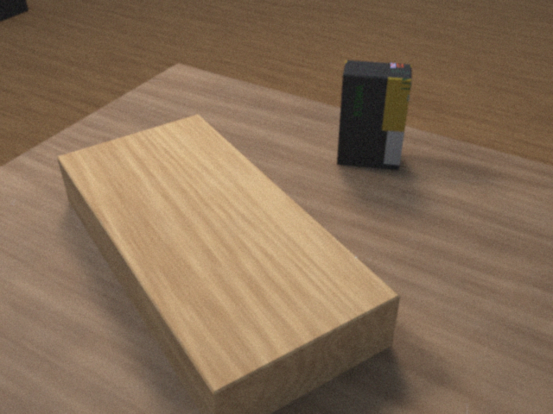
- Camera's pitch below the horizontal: 38°
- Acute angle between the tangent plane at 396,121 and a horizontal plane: 90°
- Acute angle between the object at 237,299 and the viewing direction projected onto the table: 33°
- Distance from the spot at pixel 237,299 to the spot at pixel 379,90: 165mm
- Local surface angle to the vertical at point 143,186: 90°
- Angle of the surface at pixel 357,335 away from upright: 0°
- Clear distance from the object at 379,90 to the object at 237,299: 68mm
